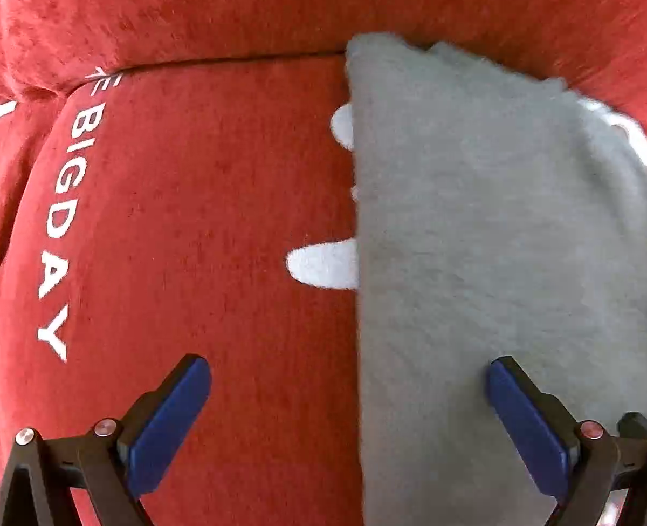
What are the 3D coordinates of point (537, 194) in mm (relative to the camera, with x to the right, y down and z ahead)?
(124, -40, 162)

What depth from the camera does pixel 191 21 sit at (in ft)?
0.594

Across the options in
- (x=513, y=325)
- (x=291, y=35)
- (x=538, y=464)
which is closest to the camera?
(x=538, y=464)

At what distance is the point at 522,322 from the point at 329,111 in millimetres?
167

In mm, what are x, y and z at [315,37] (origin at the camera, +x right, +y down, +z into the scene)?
(-8, -159, 197)

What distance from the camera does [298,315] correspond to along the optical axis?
0.160 meters

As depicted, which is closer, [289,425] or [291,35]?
[289,425]

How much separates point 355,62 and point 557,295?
180 mm

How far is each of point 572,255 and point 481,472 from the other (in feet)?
0.416

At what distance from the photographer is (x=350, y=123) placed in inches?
7.60

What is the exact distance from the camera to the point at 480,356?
137 millimetres

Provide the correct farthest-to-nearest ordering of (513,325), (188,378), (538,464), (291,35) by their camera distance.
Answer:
1. (291,35)
2. (513,325)
3. (188,378)
4. (538,464)

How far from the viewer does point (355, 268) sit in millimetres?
165

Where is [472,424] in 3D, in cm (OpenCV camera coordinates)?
(6.6, 7.3, 12.6)

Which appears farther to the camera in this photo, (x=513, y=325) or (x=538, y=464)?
(x=513, y=325)

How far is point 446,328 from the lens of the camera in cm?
14.3

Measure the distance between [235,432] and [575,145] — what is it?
0.271m

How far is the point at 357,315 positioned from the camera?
15.7 centimetres

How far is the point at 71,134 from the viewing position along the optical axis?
0.668 feet

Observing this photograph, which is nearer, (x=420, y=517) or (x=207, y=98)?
(x=420, y=517)

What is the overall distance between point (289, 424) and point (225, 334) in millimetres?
54

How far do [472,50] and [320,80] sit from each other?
11.2 cm

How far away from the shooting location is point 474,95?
0.552ft
